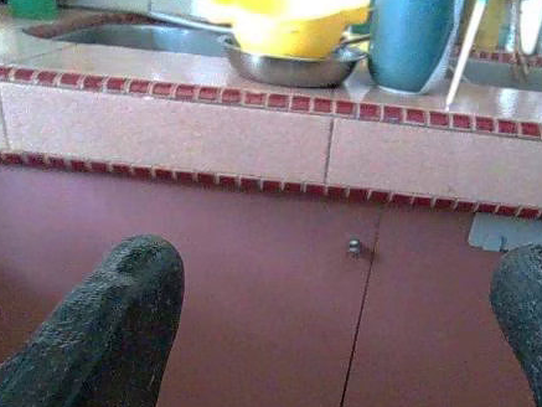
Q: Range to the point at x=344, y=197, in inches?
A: The depth is 20.3in.
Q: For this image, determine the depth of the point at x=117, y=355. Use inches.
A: Maybe 2.7in.
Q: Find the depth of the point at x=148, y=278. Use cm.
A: Somewhere near 8.3cm.
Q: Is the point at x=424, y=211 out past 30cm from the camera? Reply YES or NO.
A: YES
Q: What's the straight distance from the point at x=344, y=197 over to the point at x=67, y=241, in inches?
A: Straight line: 12.3in.
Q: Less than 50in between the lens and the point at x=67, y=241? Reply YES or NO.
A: YES
